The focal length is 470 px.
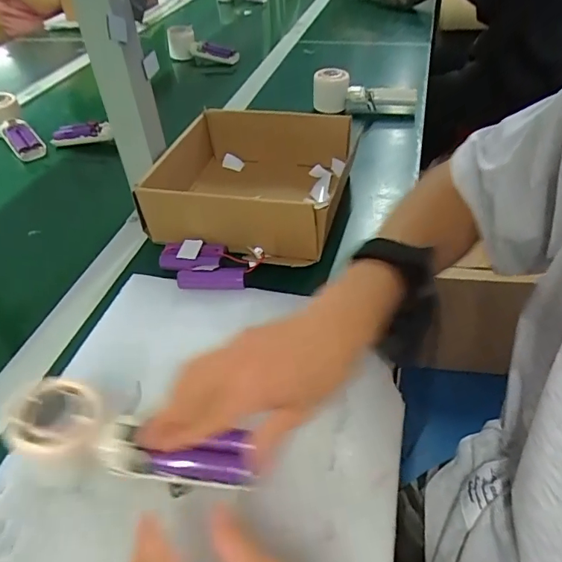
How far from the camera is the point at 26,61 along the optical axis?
1434 millimetres

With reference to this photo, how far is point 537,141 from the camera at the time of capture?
31.1cm

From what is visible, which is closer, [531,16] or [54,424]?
[54,424]

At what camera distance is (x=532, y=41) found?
1191 millimetres

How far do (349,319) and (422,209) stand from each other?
128 mm

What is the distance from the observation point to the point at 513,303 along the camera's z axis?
0.797 metres

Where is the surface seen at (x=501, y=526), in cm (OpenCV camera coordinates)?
(17.2, 19.2, 36.9)

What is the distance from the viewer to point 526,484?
0.303m

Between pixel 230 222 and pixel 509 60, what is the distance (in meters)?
1.090

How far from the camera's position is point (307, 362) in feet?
1.047

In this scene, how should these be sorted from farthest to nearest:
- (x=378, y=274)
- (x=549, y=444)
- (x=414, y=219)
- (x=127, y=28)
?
(x=127, y=28) → (x=414, y=219) → (x=378, y=274) → (x=549, y=444)

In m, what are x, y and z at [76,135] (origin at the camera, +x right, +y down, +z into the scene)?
(-0.316, -0.225, 0.730)

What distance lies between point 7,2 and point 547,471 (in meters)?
1.919

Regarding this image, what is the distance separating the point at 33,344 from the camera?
0.431 metres

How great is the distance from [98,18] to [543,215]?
408 mm

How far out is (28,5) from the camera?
4.888ft

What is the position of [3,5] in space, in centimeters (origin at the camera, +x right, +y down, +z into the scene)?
(-91.3, -90.6, 155.3)

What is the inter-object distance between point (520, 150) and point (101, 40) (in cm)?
38.3

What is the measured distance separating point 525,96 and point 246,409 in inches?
52.69

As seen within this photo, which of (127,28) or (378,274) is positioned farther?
(127,28)

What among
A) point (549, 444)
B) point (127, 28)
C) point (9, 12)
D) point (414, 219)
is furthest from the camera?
point (9, 12)

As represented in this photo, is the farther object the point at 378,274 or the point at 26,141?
the point at 26,141

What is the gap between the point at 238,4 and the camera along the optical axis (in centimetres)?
155.2
